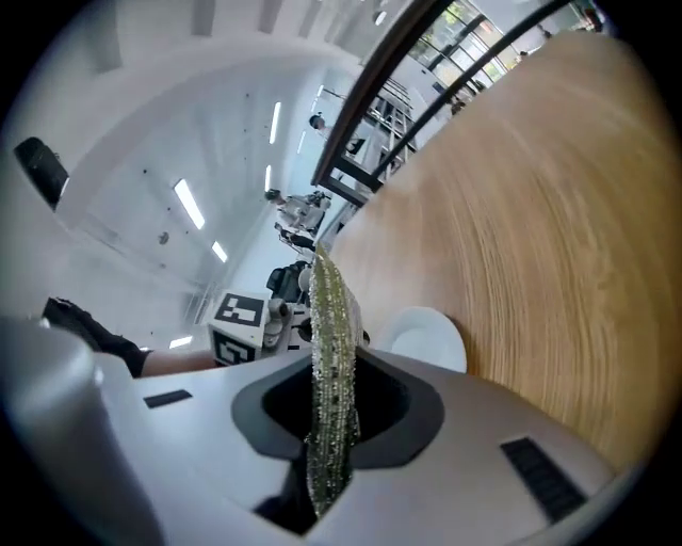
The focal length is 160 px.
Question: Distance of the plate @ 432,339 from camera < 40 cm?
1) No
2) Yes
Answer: 2

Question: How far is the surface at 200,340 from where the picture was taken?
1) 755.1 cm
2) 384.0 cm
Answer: 2

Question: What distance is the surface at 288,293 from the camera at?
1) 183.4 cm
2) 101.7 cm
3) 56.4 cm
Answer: 1

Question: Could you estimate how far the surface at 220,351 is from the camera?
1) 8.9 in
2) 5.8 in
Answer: 2

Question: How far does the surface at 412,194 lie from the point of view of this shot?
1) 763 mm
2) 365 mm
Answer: 2

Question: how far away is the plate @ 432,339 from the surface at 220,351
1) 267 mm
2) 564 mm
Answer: 1

